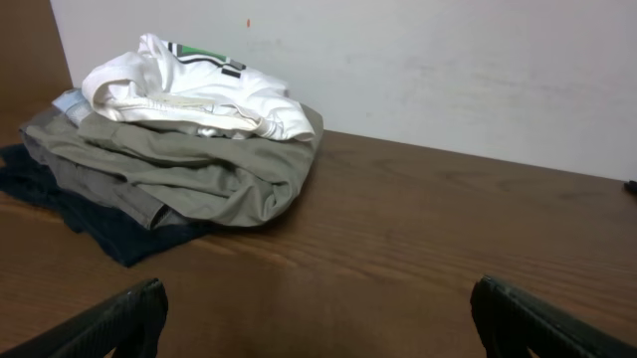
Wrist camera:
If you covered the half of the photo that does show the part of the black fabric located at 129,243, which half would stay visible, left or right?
right
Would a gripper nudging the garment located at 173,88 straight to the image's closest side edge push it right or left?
left
